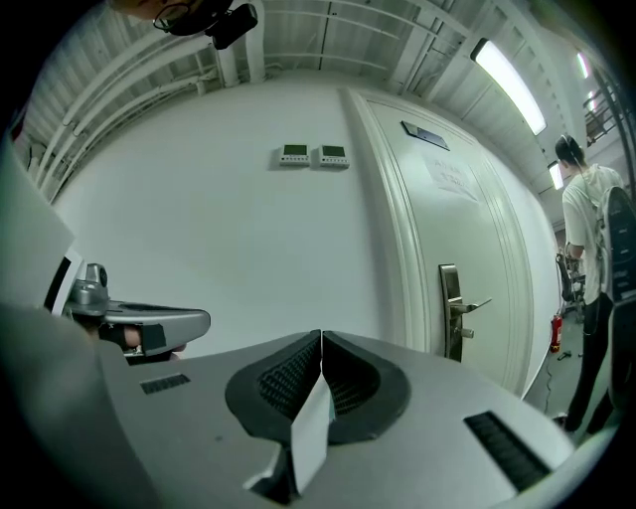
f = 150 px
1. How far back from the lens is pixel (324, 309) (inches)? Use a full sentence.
Along the camera's viewing axis, pixel (324, 309) is 11.8 in out.
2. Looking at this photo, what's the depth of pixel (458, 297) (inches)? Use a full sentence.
From the viewpoint of this photo, pixel (458, 297) is 13.5 in away.
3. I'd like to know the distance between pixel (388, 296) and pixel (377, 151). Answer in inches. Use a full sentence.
Pixel (388, 296) and pixel (377, 151) are 17.4 in apart.
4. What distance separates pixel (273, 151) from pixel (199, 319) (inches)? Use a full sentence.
Pixel (273, 151) and pixel (199, 319) are 18.2 in apart.
